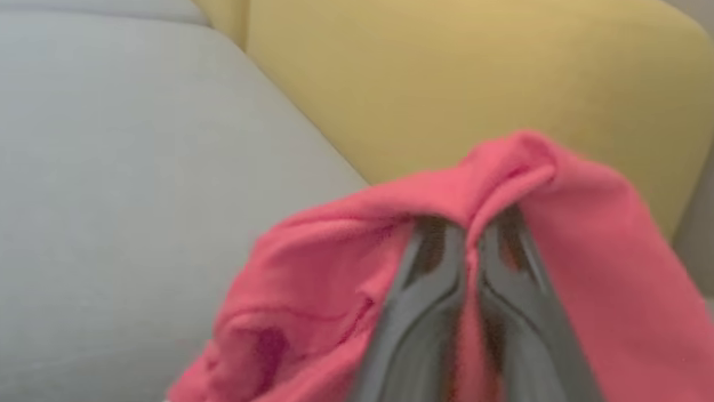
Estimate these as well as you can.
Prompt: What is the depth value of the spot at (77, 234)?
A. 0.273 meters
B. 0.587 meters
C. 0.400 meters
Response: B

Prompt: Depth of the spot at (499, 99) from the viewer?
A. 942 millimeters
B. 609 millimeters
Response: B

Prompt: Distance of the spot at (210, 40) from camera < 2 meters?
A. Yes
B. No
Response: A

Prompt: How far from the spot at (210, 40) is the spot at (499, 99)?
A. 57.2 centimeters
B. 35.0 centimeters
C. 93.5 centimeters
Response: C

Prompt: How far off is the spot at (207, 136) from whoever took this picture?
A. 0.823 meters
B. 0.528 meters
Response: A

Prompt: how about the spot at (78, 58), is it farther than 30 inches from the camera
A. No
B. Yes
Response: B

